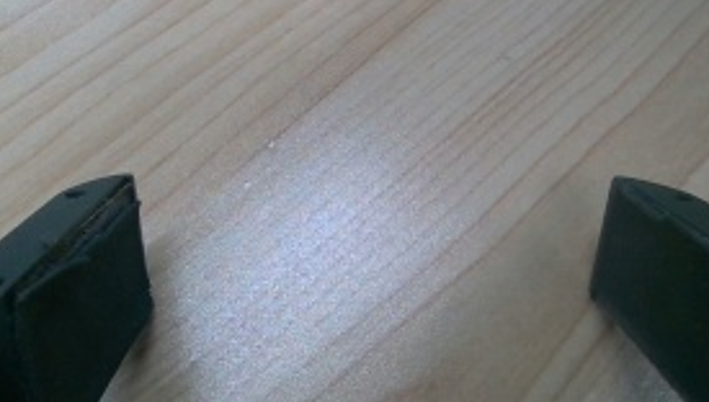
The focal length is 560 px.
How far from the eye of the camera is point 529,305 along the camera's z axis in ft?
0.34

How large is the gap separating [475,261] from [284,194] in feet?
0.13

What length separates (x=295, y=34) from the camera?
0.419 feet

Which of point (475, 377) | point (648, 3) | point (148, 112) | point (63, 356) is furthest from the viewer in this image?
point (648, 3)

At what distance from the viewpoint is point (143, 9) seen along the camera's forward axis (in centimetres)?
12.9

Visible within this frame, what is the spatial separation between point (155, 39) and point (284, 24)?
0.03 meters

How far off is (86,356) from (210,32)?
0.264 ft

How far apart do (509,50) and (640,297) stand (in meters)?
0.07

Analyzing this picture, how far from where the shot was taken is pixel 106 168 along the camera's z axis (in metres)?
0.11

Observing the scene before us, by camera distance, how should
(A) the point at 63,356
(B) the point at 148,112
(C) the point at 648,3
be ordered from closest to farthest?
(A) the point at 63,356 < (B) the point at 148,112 < (C) the point at 648,3

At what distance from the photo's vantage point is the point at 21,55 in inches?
4.79

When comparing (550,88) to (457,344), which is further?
(550,88)

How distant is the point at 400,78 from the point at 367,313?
0.174 feet

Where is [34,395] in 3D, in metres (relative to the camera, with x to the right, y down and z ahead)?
(-0.037, 0.022, 0.062)

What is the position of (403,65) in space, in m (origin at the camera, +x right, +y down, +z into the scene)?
(0.011, -0.030, 0.125)

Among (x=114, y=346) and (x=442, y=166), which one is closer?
(x=114, y=346)

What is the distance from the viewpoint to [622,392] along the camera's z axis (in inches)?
3.80

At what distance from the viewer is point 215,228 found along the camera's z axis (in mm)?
106

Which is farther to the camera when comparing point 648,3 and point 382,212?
point 648,3

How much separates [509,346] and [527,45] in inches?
2.73

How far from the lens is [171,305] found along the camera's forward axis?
99mm

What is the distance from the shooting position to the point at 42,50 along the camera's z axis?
122 millimetres

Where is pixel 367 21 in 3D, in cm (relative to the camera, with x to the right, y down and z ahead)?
(0.3, -4.1, 13.0)
